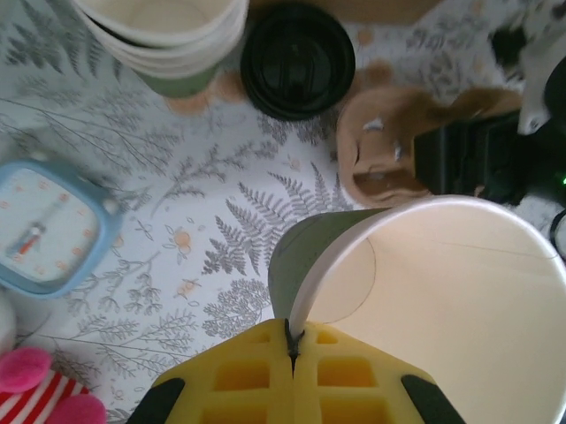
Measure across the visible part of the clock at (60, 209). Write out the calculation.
Real span: about 9.9 cm
Endpoints: (60, 162), (60, 295)
Span in pixels = 295 - 162 = 133 px
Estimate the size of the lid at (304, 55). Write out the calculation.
Real span: about 10.1 cm
Endpoints: (255, 105), (338, 22)
Span in pixels = sqrt((338 - 255)^2 + (105 - 22)^2) = 117 px
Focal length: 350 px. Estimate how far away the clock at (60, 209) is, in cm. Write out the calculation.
Distance from the camera = focal length * real span / span in pixels = 350 * 9.9 / 133 = 26.1 cm
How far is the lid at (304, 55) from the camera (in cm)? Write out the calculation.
Distance from the camera = focal length * real span / span in pixels = 350 * 10.1 / 117 = 30.2 cm
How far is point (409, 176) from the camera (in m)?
0.335
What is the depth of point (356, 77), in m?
0.341
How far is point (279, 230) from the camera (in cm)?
33.1
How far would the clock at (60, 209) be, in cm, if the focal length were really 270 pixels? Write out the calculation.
Distance from the camera = focal length * real span / span in pixels = 270 * 9.9 / 133 = 20.1 cm
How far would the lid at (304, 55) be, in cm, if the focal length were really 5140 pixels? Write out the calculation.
Distance from the camera = focal length * real span / span in pixels = 5140 * 10.1 / 117 = 443.7 cm
